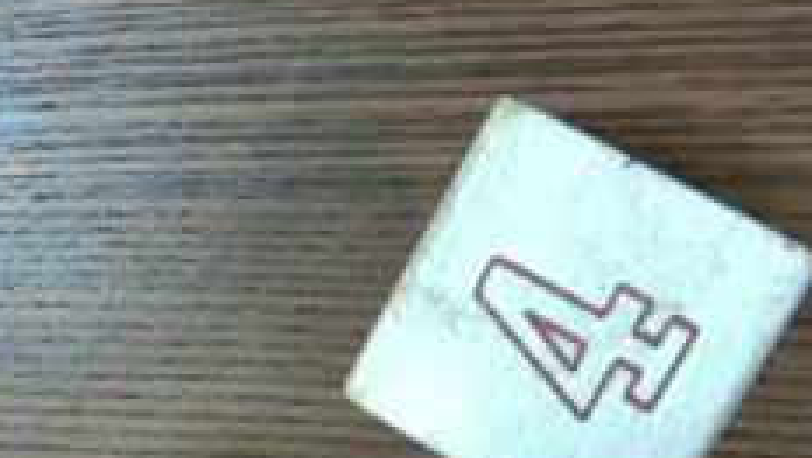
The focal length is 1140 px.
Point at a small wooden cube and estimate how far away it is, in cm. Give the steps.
Position in the image: (593, 302)
Endpoints: (420, 241), (732, 414)
Span in pixels = √((732 - 420)² + (414 - 241)²) = 357 px
True span ≈ 2.9 cm
Distance = focal length · true span / span in pixels = 1140 · 2.9 / 357 = 9.3 cm
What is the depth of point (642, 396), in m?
0.094
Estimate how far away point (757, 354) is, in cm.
9.2
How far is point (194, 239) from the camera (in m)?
0.137
